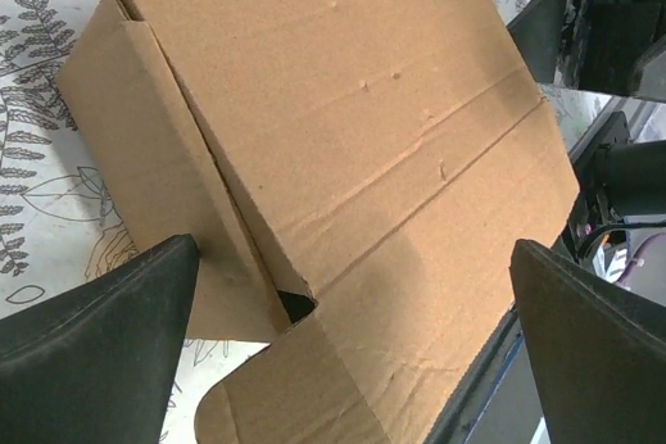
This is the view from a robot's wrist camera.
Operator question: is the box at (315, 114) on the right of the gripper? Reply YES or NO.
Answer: NO
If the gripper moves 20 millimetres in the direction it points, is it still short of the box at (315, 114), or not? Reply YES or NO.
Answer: YES
